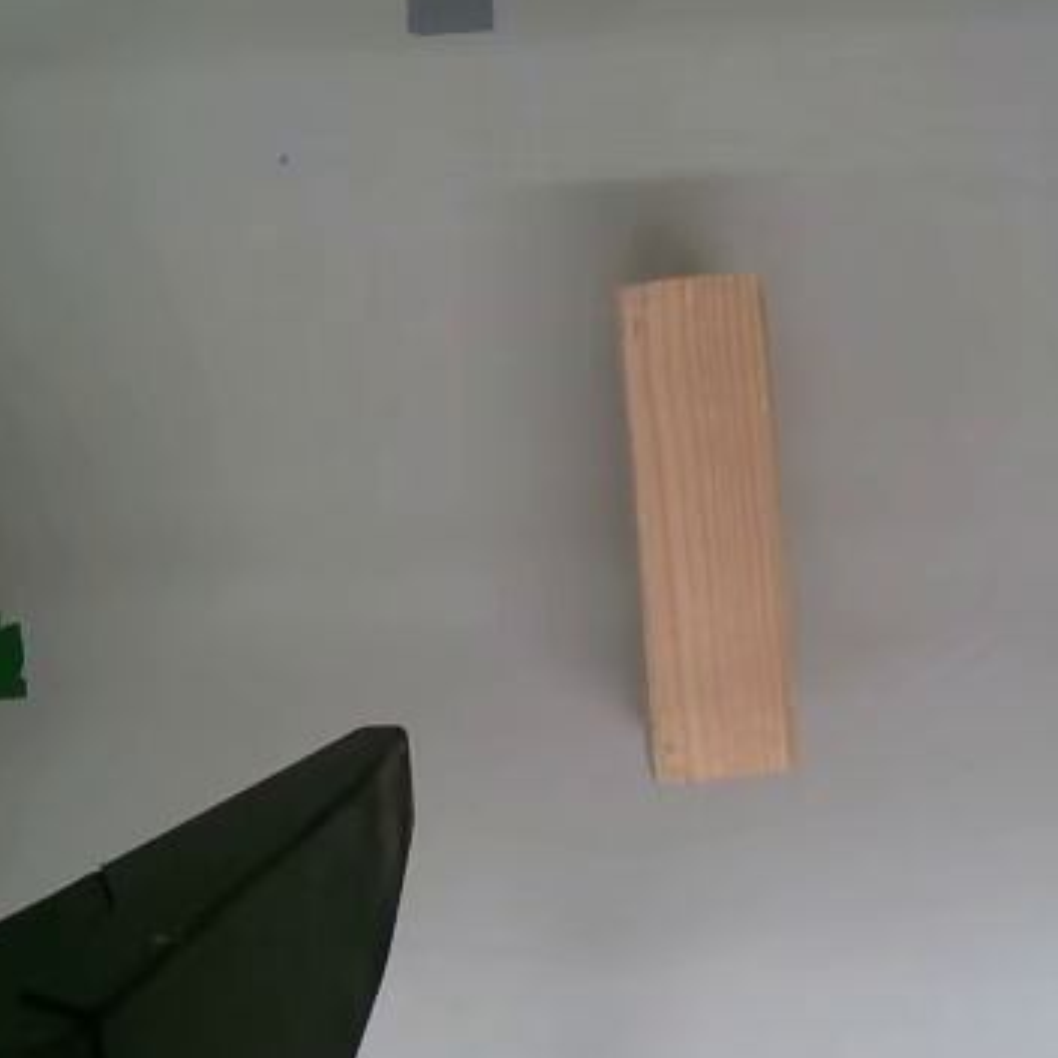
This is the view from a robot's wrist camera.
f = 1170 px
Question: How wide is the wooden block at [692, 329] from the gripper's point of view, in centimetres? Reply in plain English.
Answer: It's about 3.5 cm across.

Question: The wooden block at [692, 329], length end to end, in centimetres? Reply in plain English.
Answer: It measures roughly 12.3 cm.

